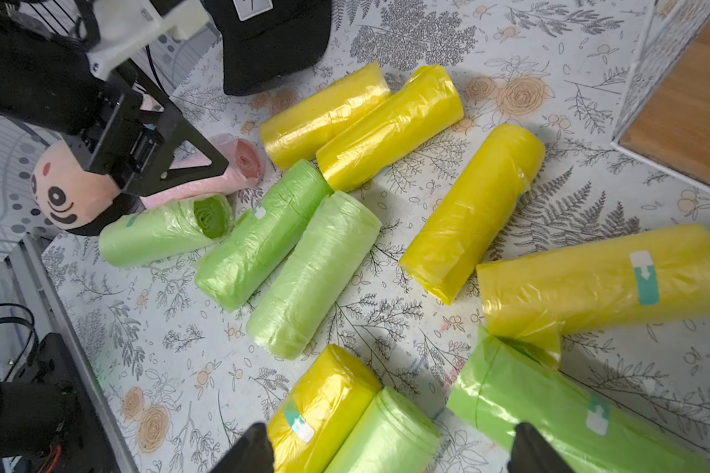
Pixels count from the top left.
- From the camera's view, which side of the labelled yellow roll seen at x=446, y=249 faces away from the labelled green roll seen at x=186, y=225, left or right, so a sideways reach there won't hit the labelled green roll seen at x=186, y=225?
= right
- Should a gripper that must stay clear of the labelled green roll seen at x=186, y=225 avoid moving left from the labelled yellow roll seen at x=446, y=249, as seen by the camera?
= yes
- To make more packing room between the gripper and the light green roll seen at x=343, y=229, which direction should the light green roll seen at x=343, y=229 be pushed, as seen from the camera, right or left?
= left
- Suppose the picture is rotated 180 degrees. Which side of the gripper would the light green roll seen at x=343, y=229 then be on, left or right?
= right
